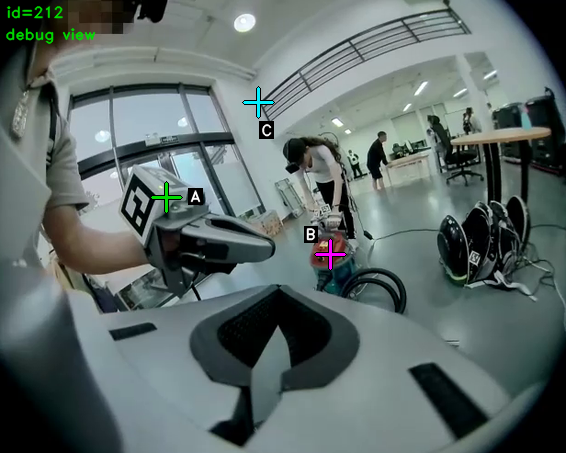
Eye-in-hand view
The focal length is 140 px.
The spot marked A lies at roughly 0.13 m from the camera.
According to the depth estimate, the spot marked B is 0.83 m from the camera.
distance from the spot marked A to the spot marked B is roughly 0.85 m
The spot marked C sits 3.47 m from the camera.
